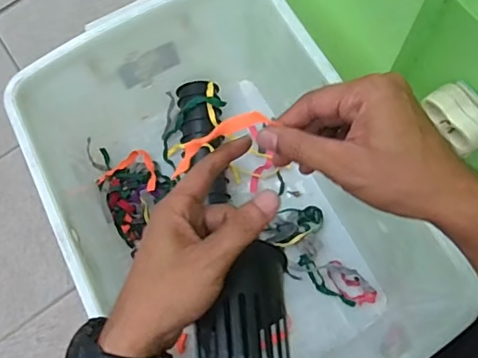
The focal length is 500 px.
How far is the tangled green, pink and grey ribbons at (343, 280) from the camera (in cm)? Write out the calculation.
Endpoints: (298, 262), (377, 299)
Real size ≈ 14.3 cm
Apparent size = √((377 - 298)² + (299 - 262)²) = 87 px
Distance from the camera = focal length × real size / apparent size = 500 × 14.3 / 87 = 82.2 cm
